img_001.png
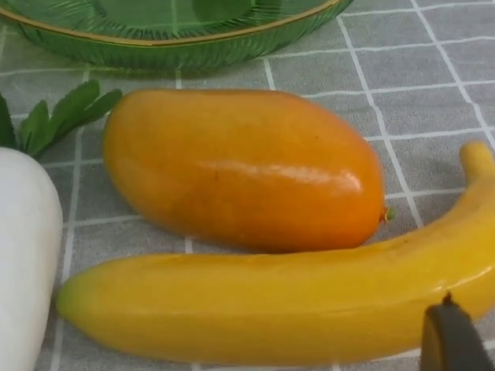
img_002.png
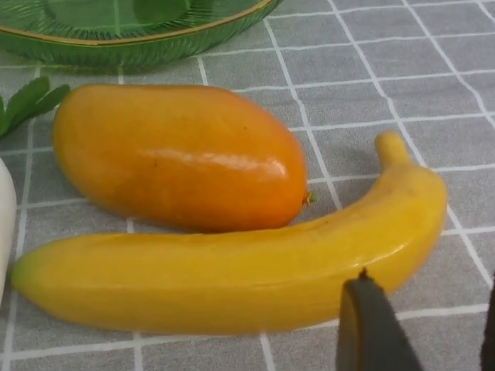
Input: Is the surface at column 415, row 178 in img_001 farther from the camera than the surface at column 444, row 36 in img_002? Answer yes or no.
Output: no
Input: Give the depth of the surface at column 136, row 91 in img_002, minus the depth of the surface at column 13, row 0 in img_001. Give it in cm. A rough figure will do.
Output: -14 centimetres
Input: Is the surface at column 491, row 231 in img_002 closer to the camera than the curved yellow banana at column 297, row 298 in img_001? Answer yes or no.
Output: no
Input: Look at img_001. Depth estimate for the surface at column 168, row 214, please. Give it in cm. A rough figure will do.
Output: 28 centimetres
